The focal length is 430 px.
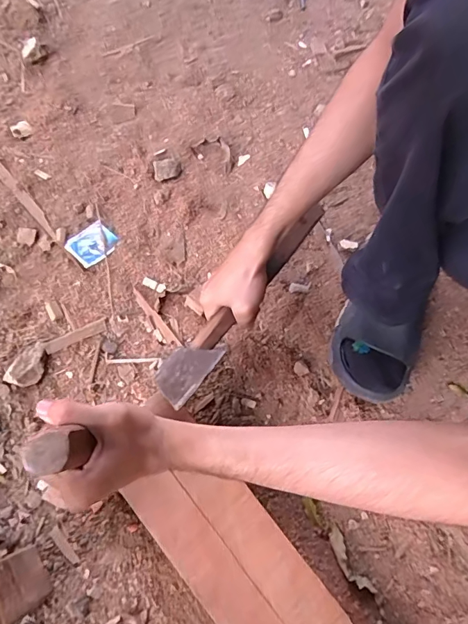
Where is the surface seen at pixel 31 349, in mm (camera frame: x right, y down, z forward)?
(-279, 51, 589)

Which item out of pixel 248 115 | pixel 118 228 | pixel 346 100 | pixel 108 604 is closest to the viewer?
pixel 346 100

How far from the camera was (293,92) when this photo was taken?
0.781 m

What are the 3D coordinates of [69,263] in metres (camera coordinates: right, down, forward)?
(-0.248, -0.073, 0.644)

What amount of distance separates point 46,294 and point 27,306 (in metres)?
0.032

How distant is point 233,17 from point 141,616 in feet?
3.263

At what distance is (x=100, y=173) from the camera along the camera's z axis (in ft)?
2.284

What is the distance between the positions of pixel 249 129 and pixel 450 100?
55.4 cm

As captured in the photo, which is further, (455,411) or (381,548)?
(455,411)

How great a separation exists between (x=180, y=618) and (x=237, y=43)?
0.929m

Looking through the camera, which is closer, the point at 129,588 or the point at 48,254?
the point at 129,588

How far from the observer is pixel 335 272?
0.664 m

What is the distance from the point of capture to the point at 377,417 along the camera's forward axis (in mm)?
592

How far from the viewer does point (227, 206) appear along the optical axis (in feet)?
2.288

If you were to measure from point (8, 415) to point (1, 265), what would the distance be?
8.79 inches

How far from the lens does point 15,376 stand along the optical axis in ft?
1.859

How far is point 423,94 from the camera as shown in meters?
0.262

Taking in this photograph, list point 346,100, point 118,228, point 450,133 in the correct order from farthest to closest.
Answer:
point 118,228, point 346,100, point 450,133

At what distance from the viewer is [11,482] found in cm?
54.7

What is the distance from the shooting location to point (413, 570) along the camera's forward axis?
1.735ft

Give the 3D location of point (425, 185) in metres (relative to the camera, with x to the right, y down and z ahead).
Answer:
(0.142, -0.093, 0.315)

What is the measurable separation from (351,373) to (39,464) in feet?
1.348

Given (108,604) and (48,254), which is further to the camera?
(48,254)
